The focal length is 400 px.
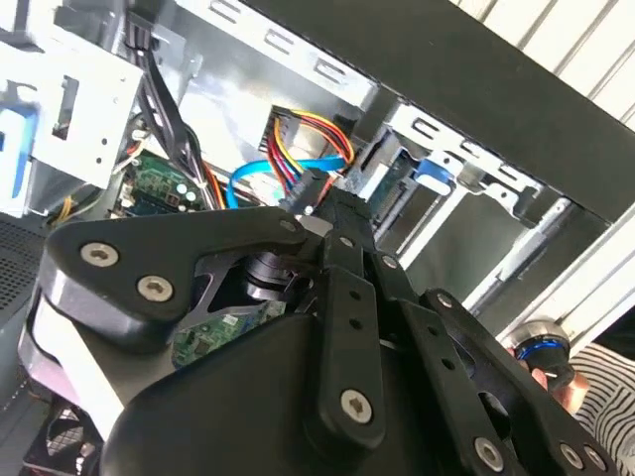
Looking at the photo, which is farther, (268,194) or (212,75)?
(212,75)

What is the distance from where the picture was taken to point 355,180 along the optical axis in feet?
0.755

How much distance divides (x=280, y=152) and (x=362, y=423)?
5.53 inches

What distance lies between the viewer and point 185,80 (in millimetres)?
257

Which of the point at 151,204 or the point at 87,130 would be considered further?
the point at 151,204

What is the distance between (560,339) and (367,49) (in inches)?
16.66

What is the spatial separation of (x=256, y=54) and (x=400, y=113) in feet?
0.615

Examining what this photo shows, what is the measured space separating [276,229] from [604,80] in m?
0.352

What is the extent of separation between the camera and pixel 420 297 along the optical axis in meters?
0.119

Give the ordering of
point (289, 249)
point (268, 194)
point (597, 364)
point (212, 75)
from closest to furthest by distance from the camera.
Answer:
point (289, 249), point (268, 194), point (212, 75), point (597, 364)

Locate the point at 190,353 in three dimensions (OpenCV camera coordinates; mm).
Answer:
(-140, 132, 441)

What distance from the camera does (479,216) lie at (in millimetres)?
270

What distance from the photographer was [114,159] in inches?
7.00

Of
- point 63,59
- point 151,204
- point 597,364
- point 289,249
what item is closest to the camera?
point 289,249

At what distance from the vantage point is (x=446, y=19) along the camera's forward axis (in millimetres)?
141

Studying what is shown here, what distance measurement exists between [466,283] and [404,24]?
15.5cm

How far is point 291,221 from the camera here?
0.120m

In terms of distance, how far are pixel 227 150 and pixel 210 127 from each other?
0.077ft

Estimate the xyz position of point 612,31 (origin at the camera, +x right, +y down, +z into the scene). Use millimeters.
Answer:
(233, -161, 306)

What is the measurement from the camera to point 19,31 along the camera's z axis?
152 mm

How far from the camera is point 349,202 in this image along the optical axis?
0.151 metres

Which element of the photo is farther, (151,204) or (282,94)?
(151,204)

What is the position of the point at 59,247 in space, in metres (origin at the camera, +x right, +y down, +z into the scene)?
(-0.045, 0.002, 0.069)
